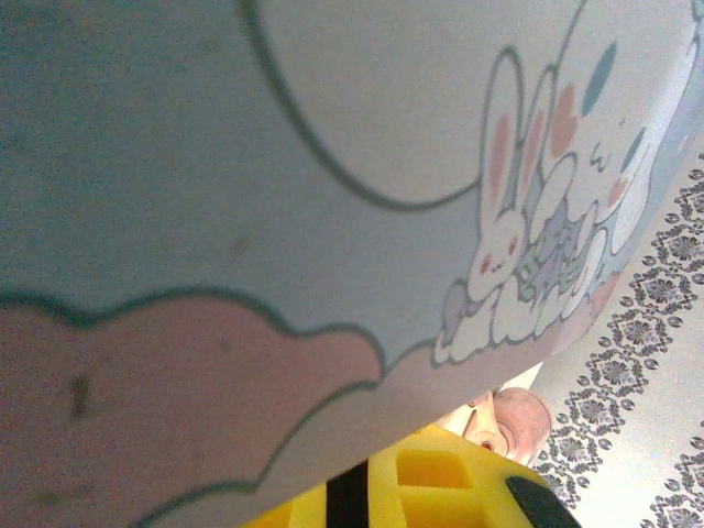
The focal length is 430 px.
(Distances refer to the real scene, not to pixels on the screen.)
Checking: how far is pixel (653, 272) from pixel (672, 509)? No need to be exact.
0.28 m
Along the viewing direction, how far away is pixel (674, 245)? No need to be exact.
0.54 m
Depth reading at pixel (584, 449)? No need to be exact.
0.57 m
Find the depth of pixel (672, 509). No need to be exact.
0.51 m
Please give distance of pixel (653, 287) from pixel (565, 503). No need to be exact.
0.31 m
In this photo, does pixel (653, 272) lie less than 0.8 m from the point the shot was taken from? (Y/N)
Y
